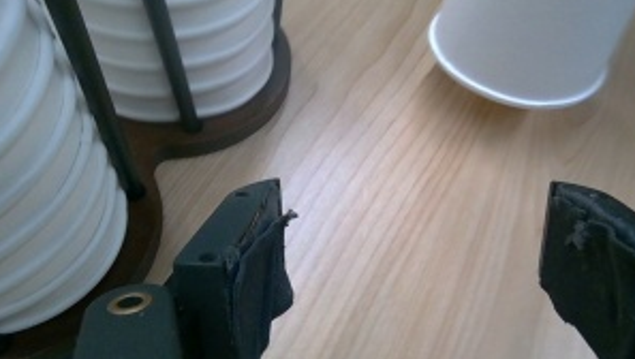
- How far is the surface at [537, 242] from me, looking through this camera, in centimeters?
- From the viewpoint of this photo, the surface at [537, 242] is 20.0cm away.
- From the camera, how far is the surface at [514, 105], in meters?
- The z-distance from the camera to the surface at [514, 105] is 0.222m.
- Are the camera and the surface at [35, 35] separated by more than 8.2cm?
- Yes
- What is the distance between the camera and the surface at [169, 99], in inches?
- The depth of the surface at [169, 99] is 7.5in.
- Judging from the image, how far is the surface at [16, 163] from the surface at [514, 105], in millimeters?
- In the real scene, the surface at [16, 163] and the surface at [514, 105] are separated by 200mm, point to point.
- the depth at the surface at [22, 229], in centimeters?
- Along the camera's viewing axis, the surface at [22, 229] is 12.4cm out.
